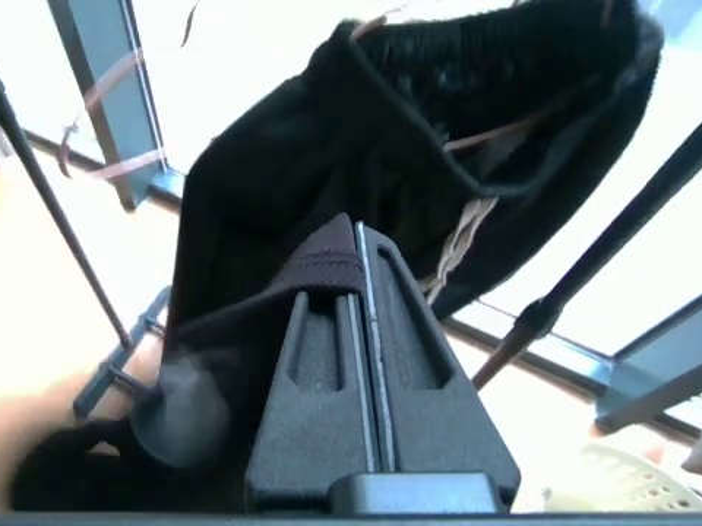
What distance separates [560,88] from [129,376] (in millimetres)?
1095

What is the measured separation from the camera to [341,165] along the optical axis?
0.316m

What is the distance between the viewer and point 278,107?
30.0 centimetres

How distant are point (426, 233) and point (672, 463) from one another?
1.164m

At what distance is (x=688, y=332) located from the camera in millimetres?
987

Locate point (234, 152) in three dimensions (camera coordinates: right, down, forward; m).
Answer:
(-0.077, -0.073, 0.307)

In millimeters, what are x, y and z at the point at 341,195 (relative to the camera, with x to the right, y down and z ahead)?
(-7, -47, 328)

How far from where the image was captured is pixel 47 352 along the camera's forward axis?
110.1 cm

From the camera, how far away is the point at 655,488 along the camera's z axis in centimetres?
87.1

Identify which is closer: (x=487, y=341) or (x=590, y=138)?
(x=590, y=138)

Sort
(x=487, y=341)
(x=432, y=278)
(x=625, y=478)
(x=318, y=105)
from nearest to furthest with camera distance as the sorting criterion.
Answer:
1. (x=318, y=105)
2. (x=432, y=278)
3. (x=625, y=478)
4. (x=487, y=341)

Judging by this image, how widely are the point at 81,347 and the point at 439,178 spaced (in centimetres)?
111.3

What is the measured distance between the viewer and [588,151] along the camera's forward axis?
36.6 centimetres

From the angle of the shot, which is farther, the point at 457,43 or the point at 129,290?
the point at 129,290

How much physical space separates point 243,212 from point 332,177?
67mm

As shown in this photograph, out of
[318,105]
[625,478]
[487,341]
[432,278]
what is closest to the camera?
[318,105]

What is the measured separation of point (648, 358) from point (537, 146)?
0.939 m

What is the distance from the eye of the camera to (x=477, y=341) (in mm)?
1255

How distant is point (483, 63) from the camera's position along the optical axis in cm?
31.8

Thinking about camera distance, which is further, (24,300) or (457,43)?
(24,300)

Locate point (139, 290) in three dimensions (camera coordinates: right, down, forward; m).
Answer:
(-0.562, 0.072, 1.220)

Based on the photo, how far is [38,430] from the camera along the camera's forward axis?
40.25 inches

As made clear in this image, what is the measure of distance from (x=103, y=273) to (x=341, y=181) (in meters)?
1.123
